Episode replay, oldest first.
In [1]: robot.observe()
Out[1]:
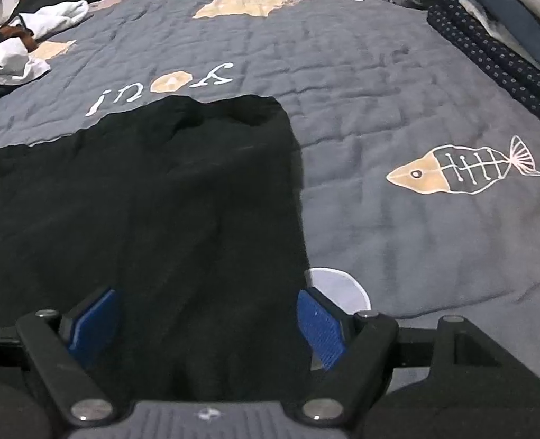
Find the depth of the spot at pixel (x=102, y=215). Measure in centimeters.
~29.0 cm
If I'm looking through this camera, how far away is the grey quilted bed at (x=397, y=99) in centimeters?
~36.6 cm
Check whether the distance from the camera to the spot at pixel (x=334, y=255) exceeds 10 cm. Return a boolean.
true
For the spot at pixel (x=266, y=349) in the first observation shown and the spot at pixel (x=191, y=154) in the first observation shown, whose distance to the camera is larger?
the spot at pixel (x=191, y=154) in the first observation shown
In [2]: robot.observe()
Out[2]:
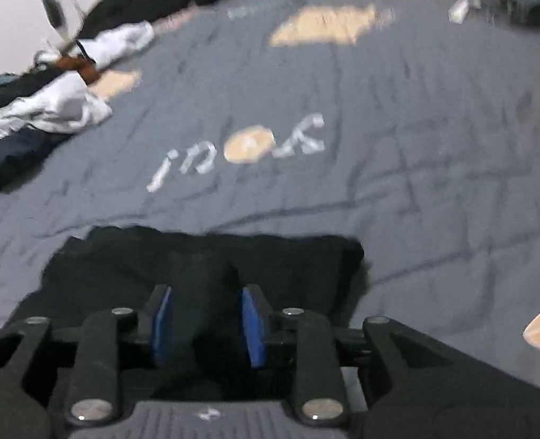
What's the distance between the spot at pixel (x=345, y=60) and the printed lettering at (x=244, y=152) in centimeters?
~23.5 cm
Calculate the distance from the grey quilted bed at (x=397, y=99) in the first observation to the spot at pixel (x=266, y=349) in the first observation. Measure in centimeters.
~28.2 cm
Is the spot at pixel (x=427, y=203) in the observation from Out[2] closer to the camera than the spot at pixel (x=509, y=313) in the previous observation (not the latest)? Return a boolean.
false
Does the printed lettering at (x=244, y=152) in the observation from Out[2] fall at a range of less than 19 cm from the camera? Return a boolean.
false
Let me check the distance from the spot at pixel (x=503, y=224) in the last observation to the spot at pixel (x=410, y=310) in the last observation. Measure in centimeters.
~9.6 cm
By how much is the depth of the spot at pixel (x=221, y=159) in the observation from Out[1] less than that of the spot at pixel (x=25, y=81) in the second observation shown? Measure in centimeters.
40.0 cm
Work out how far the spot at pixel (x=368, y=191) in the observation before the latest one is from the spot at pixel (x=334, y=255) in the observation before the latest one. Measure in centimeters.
~6.3 cm
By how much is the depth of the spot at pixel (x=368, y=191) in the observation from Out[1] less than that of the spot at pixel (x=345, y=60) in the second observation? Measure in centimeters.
24.4 cm
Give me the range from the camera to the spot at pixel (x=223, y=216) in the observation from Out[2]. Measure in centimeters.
~34.6 cm
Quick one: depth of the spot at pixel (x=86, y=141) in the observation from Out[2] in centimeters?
~58.2 cm
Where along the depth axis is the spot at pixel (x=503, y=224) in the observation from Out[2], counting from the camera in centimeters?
~24.5 cm
